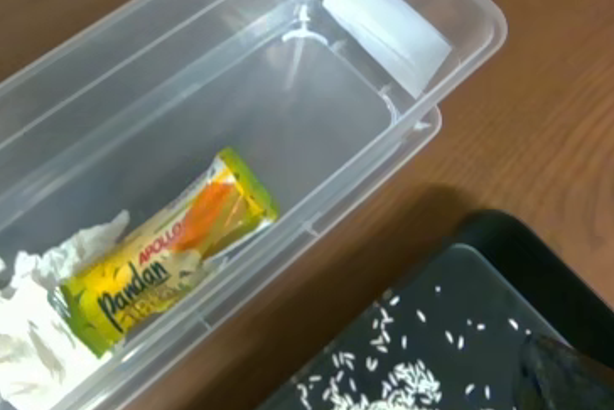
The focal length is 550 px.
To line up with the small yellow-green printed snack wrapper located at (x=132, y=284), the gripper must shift left.
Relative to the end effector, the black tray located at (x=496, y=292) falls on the right.
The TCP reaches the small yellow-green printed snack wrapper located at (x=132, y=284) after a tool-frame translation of 0.056 m to the left, 0.099 m down and 0.175 m forward.
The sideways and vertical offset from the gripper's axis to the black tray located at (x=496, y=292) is 0.154 m to the right and 0.120 m down.
